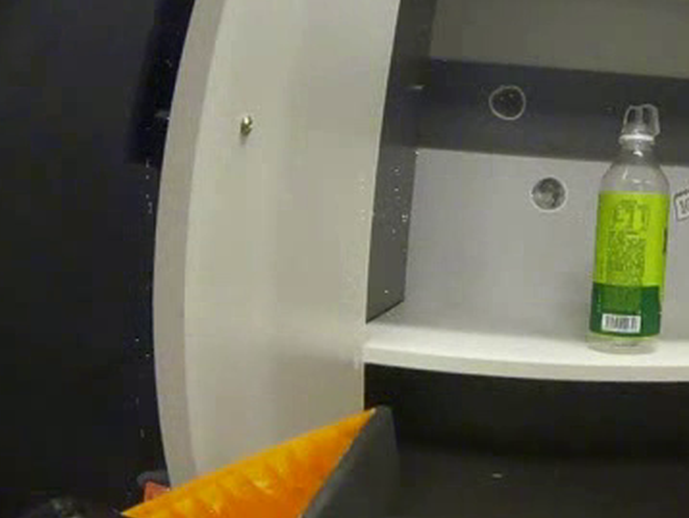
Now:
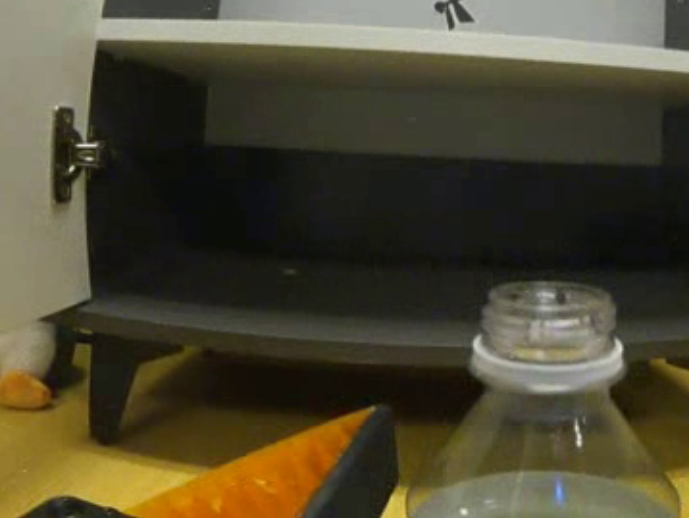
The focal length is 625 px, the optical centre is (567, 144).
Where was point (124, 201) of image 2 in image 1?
hidden
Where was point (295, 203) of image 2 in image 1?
[482, 409]
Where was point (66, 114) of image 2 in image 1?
hidden
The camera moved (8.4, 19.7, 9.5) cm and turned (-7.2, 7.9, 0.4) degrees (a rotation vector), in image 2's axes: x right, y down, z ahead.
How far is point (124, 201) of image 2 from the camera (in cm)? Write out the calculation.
In image 1: hidden, so can't triangulate
Depth ≈ 35.9 cm
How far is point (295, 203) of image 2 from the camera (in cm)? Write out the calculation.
In image 1: (482, 409)
Lens distortion: too large to triangulate
Depth ≈ 57.9 cm
